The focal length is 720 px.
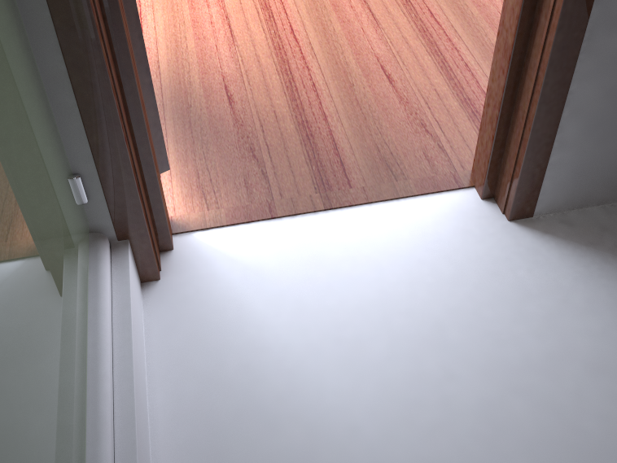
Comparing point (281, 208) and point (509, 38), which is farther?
point (281, 208)

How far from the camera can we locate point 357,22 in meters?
2.14

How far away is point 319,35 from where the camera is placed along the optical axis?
6.87 feet

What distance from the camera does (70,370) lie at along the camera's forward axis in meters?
0.99

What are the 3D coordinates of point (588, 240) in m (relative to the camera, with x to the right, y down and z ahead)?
(0.60, 0.02, 1.52)

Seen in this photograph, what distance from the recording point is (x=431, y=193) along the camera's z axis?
1625mm

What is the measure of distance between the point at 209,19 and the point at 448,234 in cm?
108

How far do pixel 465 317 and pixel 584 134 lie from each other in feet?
1.44

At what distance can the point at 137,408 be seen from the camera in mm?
1142

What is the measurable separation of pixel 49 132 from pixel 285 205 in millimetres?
621

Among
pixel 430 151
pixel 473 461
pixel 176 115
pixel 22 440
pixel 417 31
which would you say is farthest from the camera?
pixel 417 31

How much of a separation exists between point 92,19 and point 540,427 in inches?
38.2

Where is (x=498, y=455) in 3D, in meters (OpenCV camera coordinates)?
(0.31, 0.37, 1.19)

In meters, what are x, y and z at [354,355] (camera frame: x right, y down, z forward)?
(0.08, 0.23, 1.33)

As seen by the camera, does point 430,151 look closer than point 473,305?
No

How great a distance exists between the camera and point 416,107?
6.06ft

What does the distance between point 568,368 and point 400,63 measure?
3.31 ft

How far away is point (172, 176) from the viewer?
1674mm

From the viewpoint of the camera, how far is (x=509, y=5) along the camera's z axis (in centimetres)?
131

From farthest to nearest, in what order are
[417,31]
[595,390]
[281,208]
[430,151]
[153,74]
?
[417,31] > [153,74] > [430,151] > [281,208] > [595,390]

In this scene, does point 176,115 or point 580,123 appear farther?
point 176,115

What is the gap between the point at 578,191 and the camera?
5.06 ft

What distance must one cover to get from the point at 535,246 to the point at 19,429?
1.10 m
